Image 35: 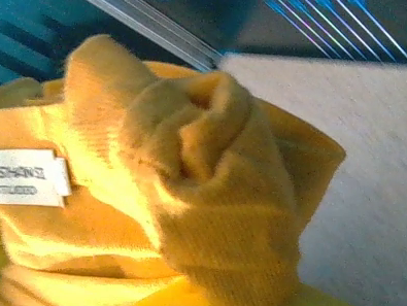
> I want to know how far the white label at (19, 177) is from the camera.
11.4 cm
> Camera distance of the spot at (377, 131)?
33.9 cm
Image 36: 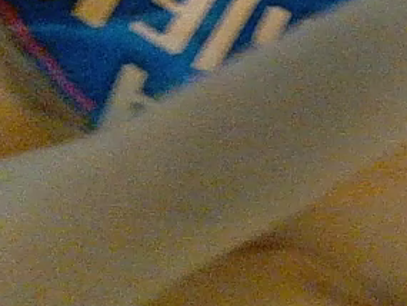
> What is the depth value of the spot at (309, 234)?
9.7 cm
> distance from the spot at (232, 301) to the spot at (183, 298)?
0.7 cm
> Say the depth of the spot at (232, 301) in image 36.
8.6 cm
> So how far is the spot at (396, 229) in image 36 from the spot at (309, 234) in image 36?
1.7 cm
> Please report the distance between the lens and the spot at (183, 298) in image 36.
8.6 cm
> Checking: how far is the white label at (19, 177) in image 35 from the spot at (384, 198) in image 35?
27.5 cm
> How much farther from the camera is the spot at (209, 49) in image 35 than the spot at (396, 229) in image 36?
60.7 cm
